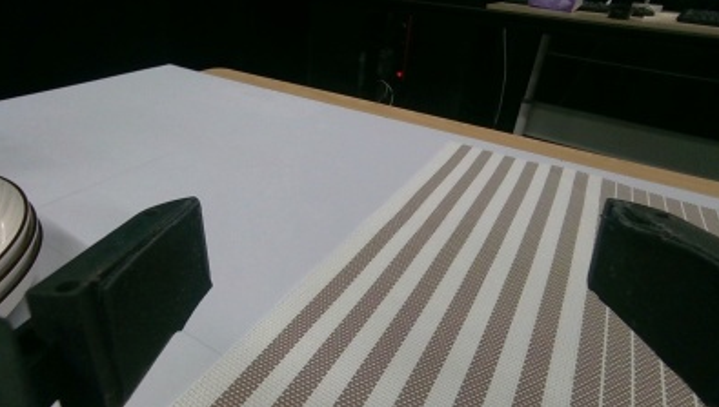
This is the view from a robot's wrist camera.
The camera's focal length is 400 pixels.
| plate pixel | (x=2, y=224) |
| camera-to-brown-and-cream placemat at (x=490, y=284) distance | 242 mm |
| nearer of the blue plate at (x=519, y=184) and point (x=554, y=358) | can't see any blue plate |
